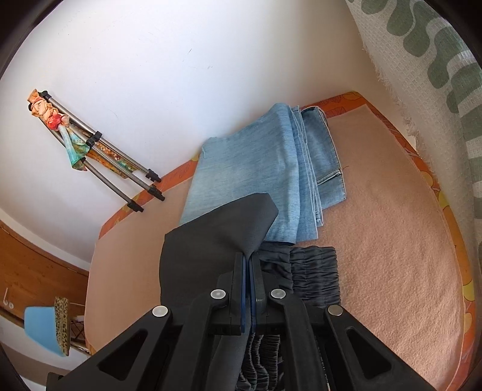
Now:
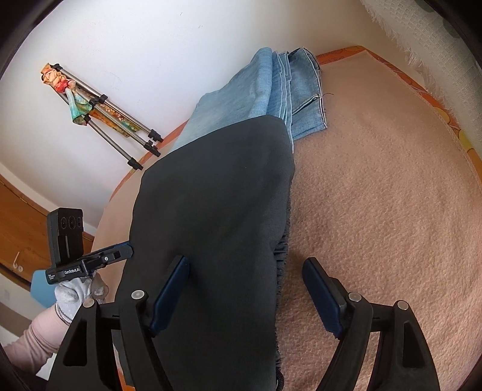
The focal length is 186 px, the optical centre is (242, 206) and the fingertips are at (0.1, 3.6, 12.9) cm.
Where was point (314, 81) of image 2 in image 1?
[331, 150]
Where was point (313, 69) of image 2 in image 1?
[329, 136]
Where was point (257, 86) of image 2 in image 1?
[286, 155]
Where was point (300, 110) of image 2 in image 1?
[324, 183]
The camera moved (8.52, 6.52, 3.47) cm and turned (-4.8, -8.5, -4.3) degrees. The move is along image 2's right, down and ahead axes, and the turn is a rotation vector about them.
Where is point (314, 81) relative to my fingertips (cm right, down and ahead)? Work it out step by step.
Same point in image 1: (331, 150)
Lens distortion: significant, but it mostly cancels in the depth
Corrected for the turn = (331, 150) rotated by (4.8, 8.5, 4.3) degrees = (376, 135)
Parallax in x = 376 - 314 = 62 px
Pixels from centre = 376 - 242 = 134 px
Depth = (focal length * move right - pixels from centre * move ahead) / parallax = (186 * 8.52 - 134 * 3.47) / 62 = (1584.72 - 464.98) / 62 = 1119.74 / 62 = 18.1 cm
Right of the camera ≈ 9.0 cm
Down from the camera ≈ -15.7 cm
From the fingertips = (right, down, depth) - fingertips = (9.0, -15.7, 18.1) - (0.1, 3.6, 12.9) = (8.9, -19.3, 5.2) cm
Would closing now pinch that exact spot? no
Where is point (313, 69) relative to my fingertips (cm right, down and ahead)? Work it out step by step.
Same point in image 1: (329, 136)
Lens distortion: significant, but it mostly cancels in the depth
Corrected for the turn = (329, 136) rotated by (4.8, 8.5, 4.3) degrees = (376, 119)
Parallax in x = 376 - 313 = 63 px
Pixels from centre = 376 - 242 = 134 px
Depth = (focal length * move right - pixels from centre * move ahead) / parallax = (186 * 8.52 - 134 * 3.47) / 63 = (1584.72 - 464.98) / 63 = 1119.74 / 63 = 17.8 cm
Right of the camera ≈ 9.2 cm
Down from the camera ≈ -17.7 cm
From the fingertips = (right, down, depth) - fingertips = (9.2, -17.7, 17.8) - (0.1, 3.6, 12.9) = (9.1, -21.3, 4.9) cm
Would closing now pinch that exact spot? no
